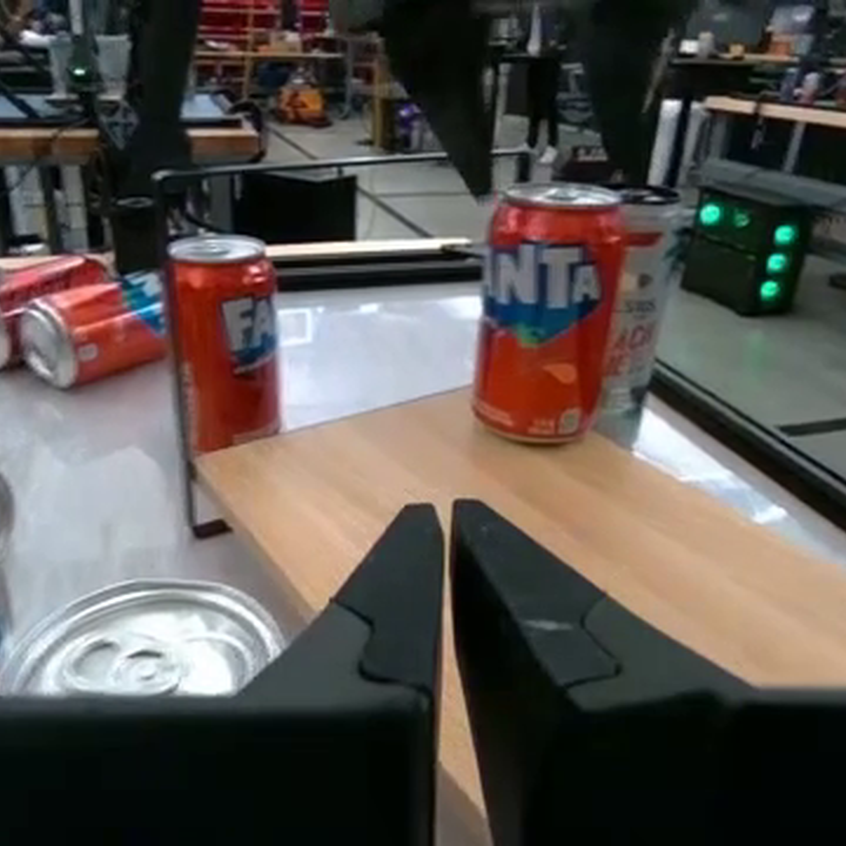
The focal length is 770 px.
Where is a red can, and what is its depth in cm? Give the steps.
Location: (551, 273)
Endpoints: (538, 439), (560, 184)
Size in pixels = sqrt((560 - 538)^2 + (439 - 184)^2) = 256 px
True size ≈ 12.3 cm
Depth = focal length * true size / size in pixels = 770 * 12.3 / 256 = 37.0 cm
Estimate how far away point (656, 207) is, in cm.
42.1
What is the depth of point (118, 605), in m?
0.337
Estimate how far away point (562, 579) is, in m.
0.085
